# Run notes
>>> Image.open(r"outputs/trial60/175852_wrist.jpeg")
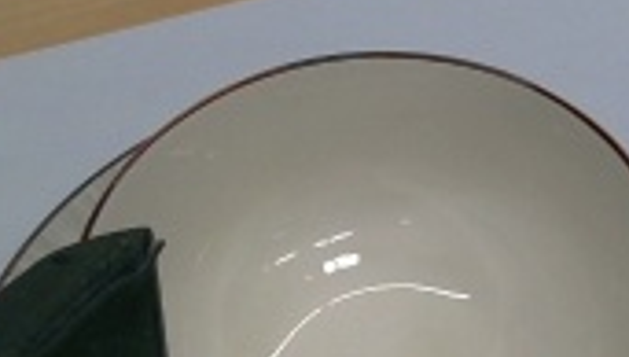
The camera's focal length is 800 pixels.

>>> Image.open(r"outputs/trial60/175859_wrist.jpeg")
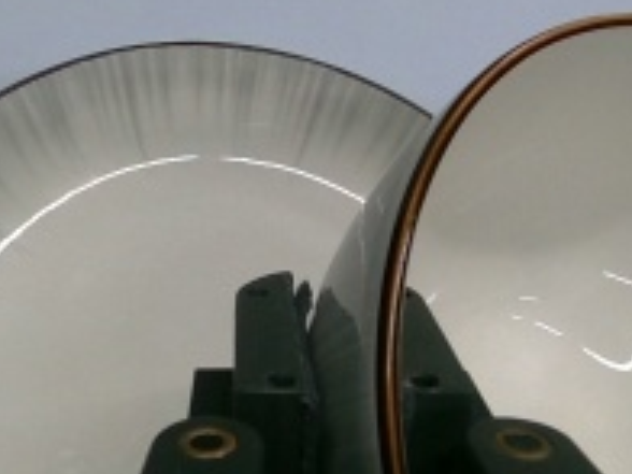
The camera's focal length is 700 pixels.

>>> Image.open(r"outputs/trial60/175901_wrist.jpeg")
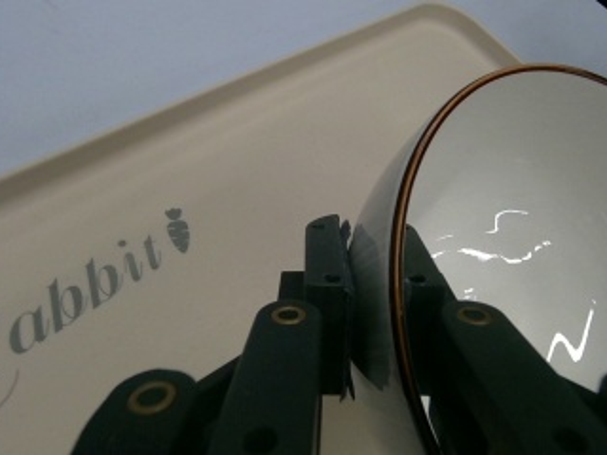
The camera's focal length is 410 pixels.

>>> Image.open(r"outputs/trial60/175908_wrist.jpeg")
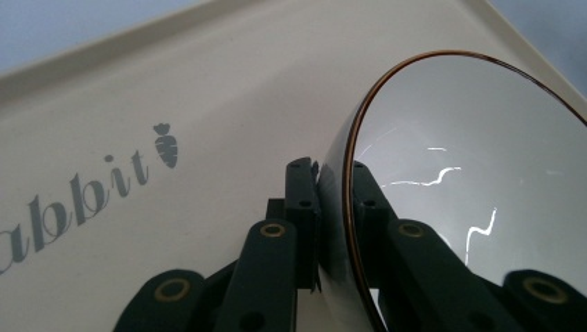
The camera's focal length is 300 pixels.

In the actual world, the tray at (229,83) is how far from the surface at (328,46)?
6.7 centimeters.
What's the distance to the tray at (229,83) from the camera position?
14.4 centimeters.
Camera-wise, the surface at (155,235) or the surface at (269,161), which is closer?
The surface at (155,235).
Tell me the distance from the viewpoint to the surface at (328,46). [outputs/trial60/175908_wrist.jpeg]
17.4 centimeters.
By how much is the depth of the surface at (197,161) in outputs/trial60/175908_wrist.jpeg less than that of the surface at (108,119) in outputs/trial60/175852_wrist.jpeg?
16.9 centimeters.
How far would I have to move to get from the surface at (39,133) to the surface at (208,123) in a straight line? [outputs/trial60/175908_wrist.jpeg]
6.1 centimeters.
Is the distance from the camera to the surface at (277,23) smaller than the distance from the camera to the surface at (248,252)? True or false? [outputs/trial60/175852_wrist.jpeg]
False.
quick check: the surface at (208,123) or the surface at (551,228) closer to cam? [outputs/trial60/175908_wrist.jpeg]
The surface at (551,228).
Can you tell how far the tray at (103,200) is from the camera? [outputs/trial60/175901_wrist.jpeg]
16.6 centimeters.
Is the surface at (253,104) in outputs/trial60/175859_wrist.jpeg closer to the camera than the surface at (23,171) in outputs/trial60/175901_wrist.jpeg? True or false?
False.
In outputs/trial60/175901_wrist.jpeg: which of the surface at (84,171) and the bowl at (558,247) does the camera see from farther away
The surface at (84,171).
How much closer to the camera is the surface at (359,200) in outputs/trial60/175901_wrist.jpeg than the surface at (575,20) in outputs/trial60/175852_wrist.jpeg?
10.8 centimeters.
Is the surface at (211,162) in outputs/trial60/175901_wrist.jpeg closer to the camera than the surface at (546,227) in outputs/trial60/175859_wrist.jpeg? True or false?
False.
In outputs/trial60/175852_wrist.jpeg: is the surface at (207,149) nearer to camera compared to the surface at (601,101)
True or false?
True.
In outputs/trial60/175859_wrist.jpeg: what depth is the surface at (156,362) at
17.8 centimeters.
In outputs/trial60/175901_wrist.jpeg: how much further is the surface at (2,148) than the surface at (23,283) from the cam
2.2 centimeters.
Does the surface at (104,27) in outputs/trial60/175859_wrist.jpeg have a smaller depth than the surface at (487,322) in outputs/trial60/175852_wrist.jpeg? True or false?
False.
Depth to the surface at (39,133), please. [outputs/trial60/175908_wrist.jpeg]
11.1 centimeters.
